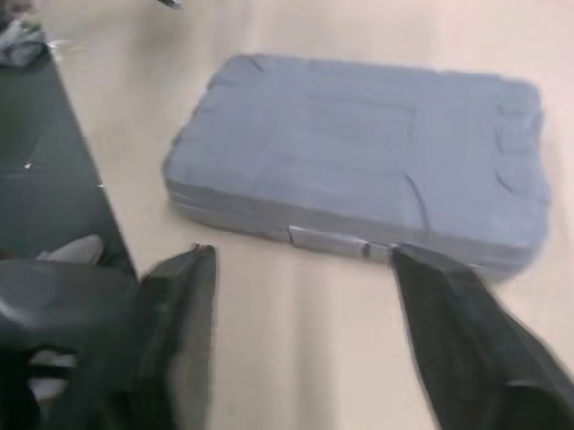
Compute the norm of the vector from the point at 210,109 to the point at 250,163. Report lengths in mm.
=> 52 millimetres.
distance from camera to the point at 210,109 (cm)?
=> 23.2 centimetres.
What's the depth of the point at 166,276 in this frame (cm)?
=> 7.3 centimetres.
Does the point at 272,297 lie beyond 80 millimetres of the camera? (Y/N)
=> Y.
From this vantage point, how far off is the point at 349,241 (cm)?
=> 18.0 centimetres.
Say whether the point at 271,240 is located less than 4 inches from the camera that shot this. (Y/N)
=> N.
